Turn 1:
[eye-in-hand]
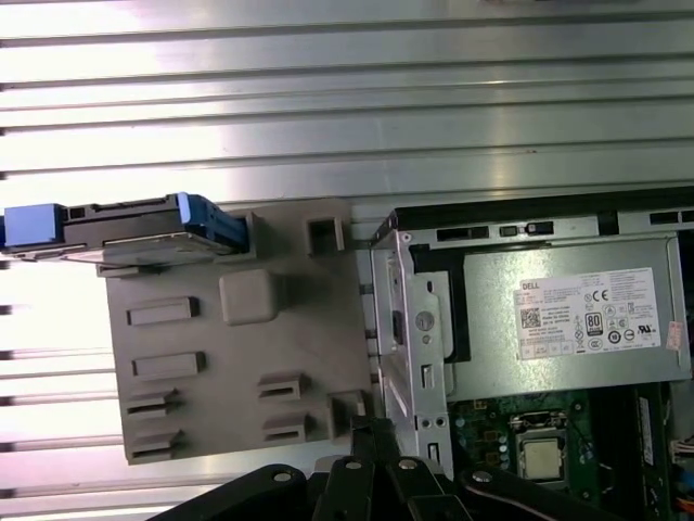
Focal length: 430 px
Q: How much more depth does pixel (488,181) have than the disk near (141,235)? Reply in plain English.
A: Pixel (488,181) sits deeper in the scene than the disk near (141,235), by 16.4 cm.
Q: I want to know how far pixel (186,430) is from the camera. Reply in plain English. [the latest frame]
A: Pixel (186,430) is at a depth of 36.7 cm.
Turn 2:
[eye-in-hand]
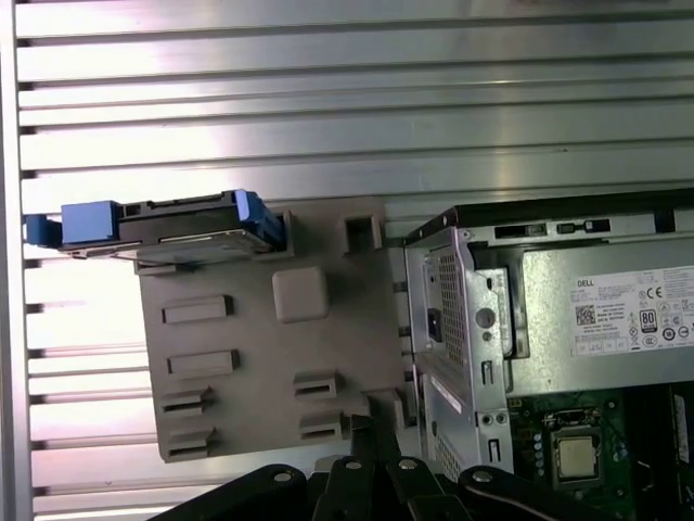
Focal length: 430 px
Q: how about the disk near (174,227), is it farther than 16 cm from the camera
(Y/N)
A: Y
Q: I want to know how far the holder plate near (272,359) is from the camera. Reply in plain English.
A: Measured from the camera, the holder plate near (272,359) is 37.0 cm away.
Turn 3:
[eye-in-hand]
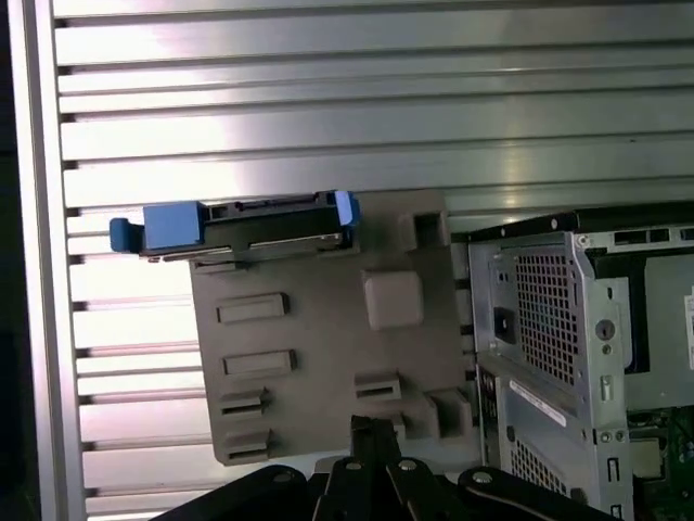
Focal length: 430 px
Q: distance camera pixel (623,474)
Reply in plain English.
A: The camera sees pixel (623,474) at a depth of 19.6 cm.
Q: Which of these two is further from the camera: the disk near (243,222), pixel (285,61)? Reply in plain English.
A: Seen from the camera, of the disk near (243,222) and pixel (285,61) the further one is pixel (285,61).
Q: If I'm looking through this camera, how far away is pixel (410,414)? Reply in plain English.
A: The camera sees pixel (410,414) at a depth of 36.1 cm.
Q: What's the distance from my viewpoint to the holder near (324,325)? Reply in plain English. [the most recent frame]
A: The distance from the camera to the holder near (324,325) is 35.7 cm.
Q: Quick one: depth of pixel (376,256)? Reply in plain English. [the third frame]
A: Along the camera's viewing axis, pixel (376,256) is 35.9 cm out.
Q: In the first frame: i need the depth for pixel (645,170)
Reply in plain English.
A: From the lens, pixel (645,170) is about 39.2 cm away.
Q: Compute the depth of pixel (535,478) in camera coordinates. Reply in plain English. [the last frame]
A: Pixel (535,478) sits 26.2 cm from the camera.
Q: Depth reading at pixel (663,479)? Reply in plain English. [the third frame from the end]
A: The z-distance from the camera to pixel (663,479) is 33.3 cm.
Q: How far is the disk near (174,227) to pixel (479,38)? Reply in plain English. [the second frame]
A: The distance of the disk near (174,227) from pixel (479,38) is about 33.1 cm.
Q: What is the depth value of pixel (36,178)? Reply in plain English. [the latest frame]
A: Measured from the camera, pixel (36,178) is 35.8 cm away.
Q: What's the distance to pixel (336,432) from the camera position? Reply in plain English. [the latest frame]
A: In camera coordinates, pixel (336,432) has a depth of 35.9 cm.
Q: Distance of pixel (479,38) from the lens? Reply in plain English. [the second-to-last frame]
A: The range from the camera to pixel (479,38) is 39.3 cm.
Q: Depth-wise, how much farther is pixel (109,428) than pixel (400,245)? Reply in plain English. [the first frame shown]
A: The distance from the camera to pixel (109,428) exceeds that to pixel (400,245) by 15.7 cm.
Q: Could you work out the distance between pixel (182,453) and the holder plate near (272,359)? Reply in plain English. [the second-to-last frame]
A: Measured in 3D, the distance from pixel (182,453) to the holder plate near (272,359) is 10.3 cm.
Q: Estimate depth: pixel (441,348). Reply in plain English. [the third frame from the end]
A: Seen from the camera, pixel (441,348) lies at a depth of 20.9 cm.
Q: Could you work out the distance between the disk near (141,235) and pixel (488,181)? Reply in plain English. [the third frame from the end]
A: The vector from the disk near (141,235) to pixel (488,181) has a length of 29.4 cm.
